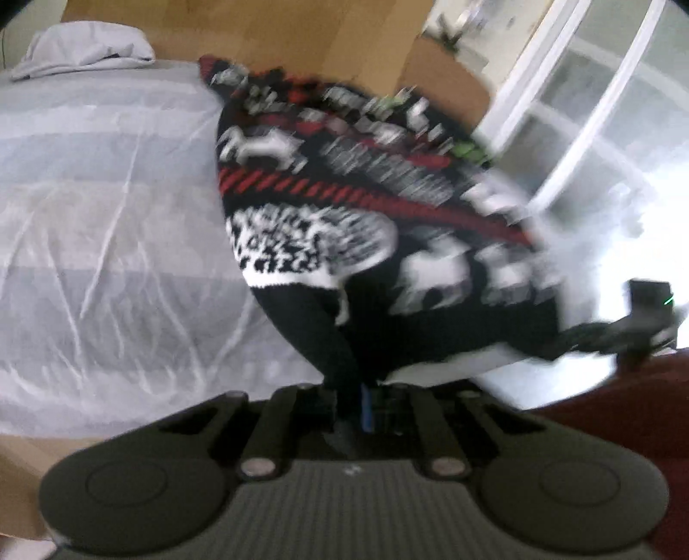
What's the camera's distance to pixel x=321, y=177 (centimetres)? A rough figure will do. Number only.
20
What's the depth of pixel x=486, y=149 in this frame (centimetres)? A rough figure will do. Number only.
56
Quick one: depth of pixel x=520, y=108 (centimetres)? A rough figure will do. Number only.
74
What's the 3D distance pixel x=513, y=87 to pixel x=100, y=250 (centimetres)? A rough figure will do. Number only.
106
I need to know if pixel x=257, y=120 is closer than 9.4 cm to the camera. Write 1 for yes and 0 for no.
0
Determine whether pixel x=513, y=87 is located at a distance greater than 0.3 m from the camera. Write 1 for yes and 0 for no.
1
